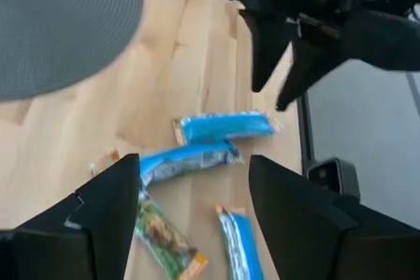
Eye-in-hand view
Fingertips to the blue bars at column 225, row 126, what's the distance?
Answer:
about 23.6 cm
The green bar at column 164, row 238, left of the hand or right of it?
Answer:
left
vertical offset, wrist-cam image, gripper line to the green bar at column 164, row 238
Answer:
down by 13.5 cm
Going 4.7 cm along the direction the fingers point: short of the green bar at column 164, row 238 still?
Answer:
yes
